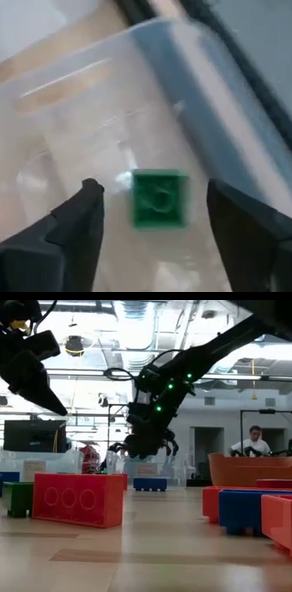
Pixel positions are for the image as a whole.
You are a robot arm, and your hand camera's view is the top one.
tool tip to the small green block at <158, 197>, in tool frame 7 mm to the right; 27 mm down; 40 mm forward.
